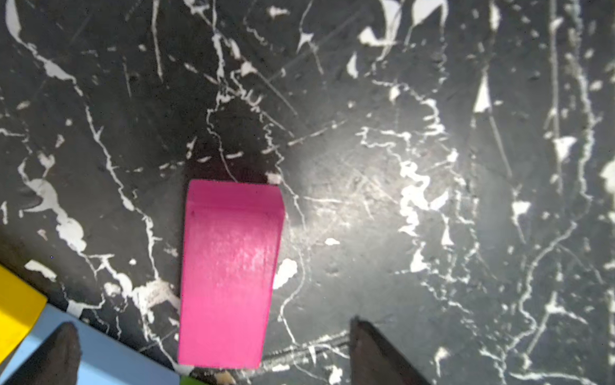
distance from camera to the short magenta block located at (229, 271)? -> around 4.1 inches
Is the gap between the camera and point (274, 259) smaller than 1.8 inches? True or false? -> false
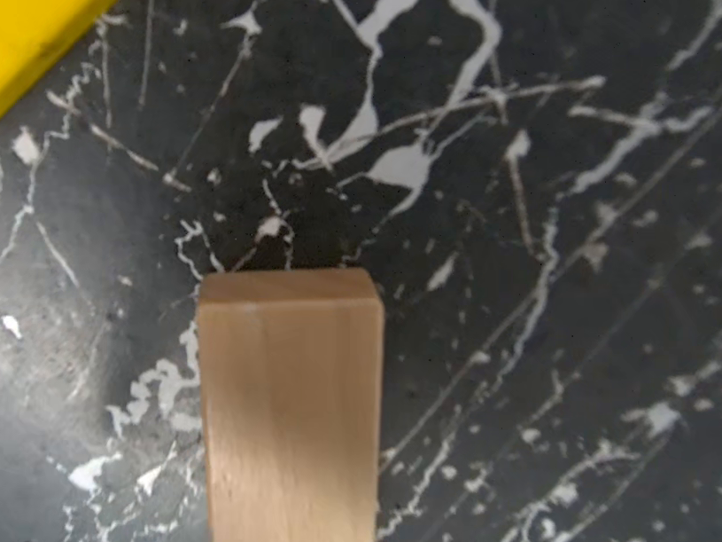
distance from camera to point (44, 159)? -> around 3.6 inches
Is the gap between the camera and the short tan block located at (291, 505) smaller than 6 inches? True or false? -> true
